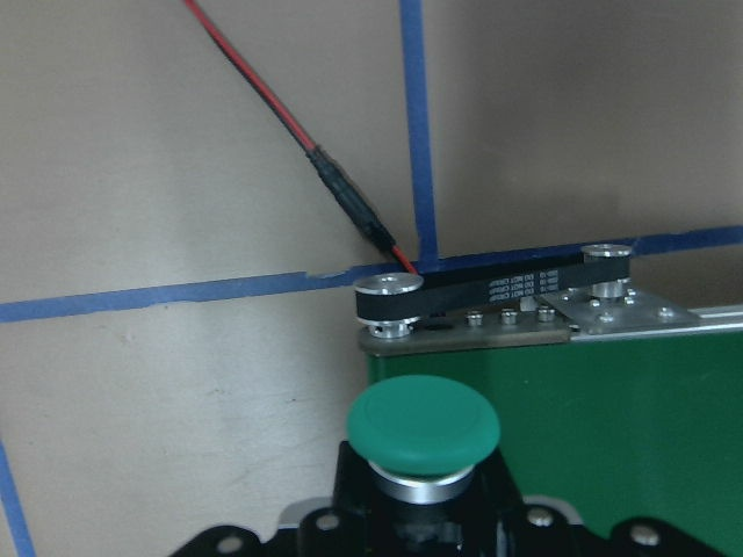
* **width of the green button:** 40 mm
